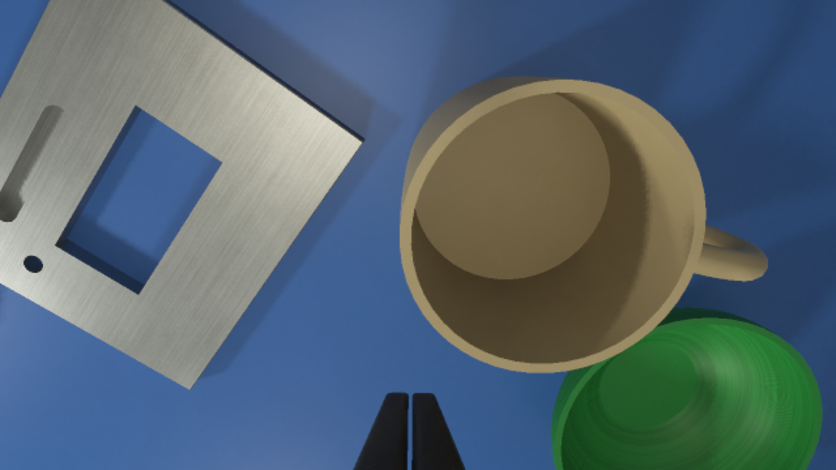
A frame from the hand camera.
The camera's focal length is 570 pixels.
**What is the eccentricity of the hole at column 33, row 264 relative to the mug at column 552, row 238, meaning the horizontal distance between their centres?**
19.2cm.

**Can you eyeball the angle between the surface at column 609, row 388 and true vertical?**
90 deg.

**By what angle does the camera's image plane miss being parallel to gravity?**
72 deg.

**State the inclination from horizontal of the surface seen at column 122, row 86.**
0 deg.

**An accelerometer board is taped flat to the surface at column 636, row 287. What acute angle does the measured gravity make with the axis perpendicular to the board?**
89 deg.

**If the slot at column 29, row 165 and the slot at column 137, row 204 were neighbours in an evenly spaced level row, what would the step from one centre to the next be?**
4.1cm.

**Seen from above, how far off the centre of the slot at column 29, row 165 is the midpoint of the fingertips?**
14.8cm.

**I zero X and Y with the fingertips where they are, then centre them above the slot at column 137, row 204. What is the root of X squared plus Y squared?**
10.8cm.

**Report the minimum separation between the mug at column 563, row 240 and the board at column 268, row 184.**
1.8cm.

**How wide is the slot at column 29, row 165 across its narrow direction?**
0.9cm.

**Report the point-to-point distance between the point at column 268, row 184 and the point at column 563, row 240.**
11.9cm.

